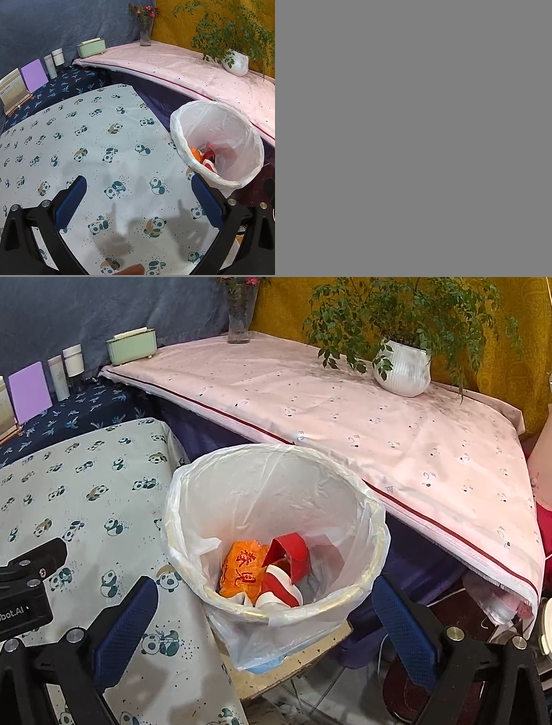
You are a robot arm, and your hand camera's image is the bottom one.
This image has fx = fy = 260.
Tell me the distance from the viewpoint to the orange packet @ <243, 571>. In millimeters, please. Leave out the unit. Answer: 417
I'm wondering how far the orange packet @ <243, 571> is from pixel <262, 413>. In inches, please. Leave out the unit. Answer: 10.2
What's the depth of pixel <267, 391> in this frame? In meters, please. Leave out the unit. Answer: 0.531
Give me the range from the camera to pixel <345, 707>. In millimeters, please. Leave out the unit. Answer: 691
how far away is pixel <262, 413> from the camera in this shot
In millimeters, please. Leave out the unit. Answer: 420
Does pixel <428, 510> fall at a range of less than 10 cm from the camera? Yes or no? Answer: no
